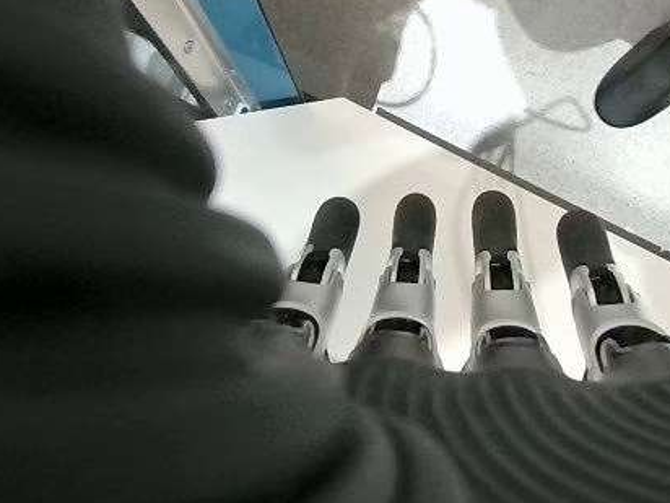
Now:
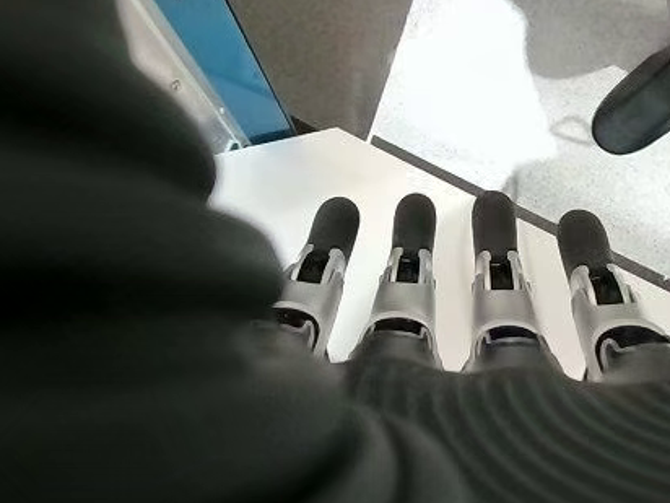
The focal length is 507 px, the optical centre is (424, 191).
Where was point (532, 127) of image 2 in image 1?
[535, 101]
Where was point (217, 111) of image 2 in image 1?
[228, 73]
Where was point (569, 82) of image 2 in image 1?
[574, 55]
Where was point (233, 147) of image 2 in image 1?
[243, 110]
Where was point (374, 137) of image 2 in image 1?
[379, 108]
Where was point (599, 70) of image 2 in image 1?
[603, 44]
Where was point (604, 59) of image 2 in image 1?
[608, 32]
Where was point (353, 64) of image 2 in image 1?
[359, 37]
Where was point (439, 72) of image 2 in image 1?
[444, 46]
